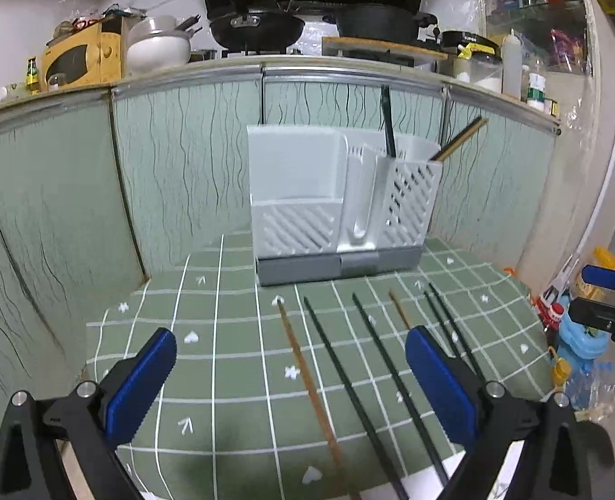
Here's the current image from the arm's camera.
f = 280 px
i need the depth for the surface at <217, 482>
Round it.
About 14 centimeters.
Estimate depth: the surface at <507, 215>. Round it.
About 69 centimeters.
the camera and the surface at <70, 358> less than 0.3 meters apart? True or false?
False.
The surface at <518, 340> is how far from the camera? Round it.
About 27 centimeters.
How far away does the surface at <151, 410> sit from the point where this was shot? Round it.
About 18 centimeters.
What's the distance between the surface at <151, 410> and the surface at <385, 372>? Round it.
About 22 centimeters.
